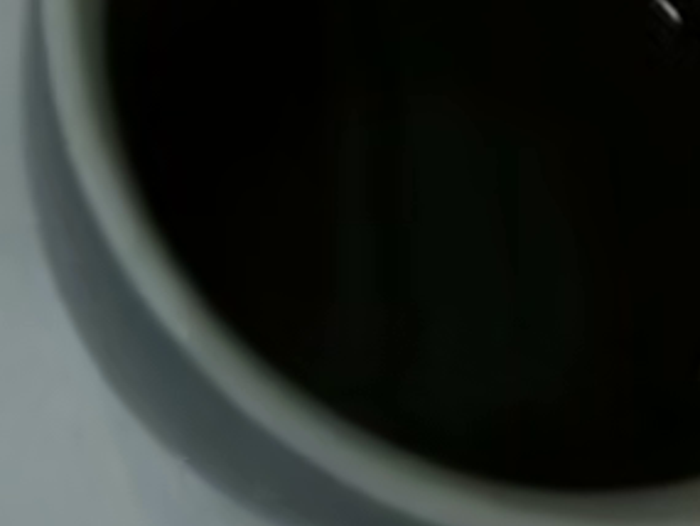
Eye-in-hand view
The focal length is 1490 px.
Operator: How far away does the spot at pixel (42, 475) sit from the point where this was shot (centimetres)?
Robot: I'd estimate 19.9 cm.
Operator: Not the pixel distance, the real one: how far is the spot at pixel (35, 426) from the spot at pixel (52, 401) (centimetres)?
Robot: Around 0.4 cm, point to point.
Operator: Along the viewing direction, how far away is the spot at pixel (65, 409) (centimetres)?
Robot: Close to 20.0 cm.
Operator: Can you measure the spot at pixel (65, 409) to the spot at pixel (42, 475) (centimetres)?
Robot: Estimated: 0.9 cm.
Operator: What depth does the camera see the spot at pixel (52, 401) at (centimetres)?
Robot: Roughly 20.0 cm.
